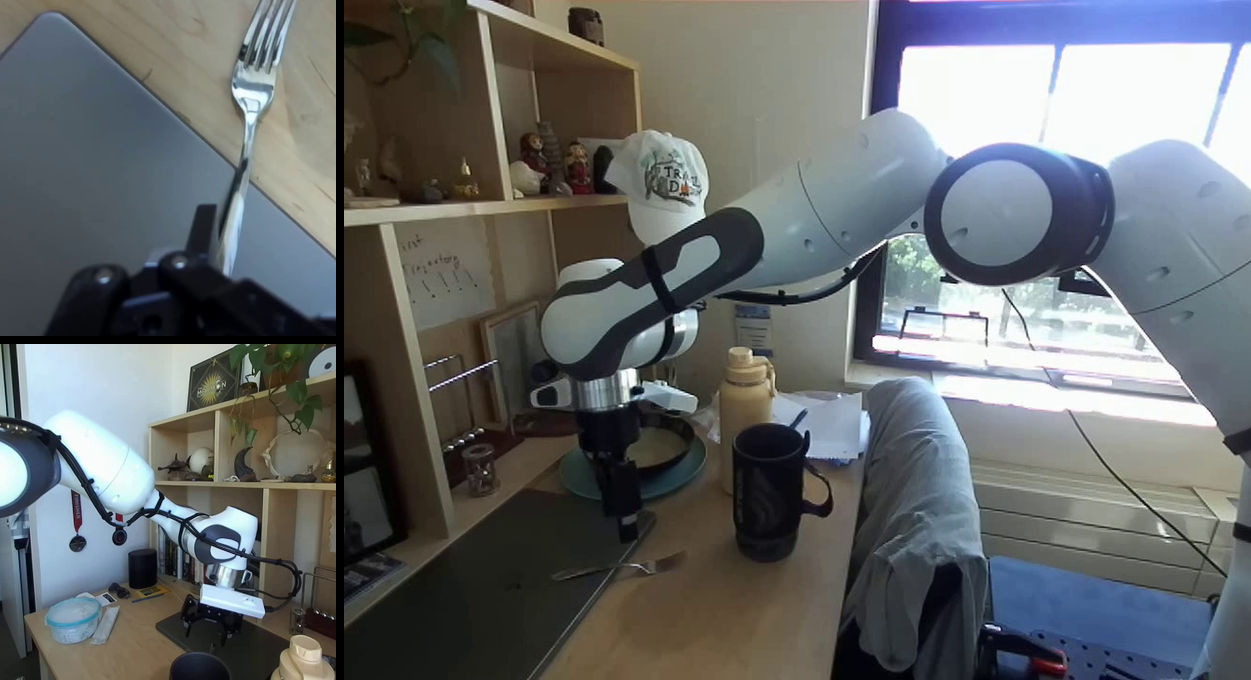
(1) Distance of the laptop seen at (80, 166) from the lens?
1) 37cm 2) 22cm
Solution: 2) 22cm
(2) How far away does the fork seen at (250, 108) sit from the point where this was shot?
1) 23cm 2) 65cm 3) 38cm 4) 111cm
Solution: 1) 23cm
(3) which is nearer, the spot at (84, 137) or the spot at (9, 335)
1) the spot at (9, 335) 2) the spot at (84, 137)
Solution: 2) the spot at (84, 137)
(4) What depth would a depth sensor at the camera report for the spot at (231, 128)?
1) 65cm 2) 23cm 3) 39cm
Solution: 2) 23cm
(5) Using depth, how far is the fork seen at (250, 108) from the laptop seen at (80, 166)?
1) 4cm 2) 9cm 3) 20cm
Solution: 2) 9cm
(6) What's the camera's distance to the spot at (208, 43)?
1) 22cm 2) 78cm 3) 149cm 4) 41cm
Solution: 1) 22cm
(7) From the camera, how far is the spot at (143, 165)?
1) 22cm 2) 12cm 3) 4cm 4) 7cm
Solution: 1) 22cm
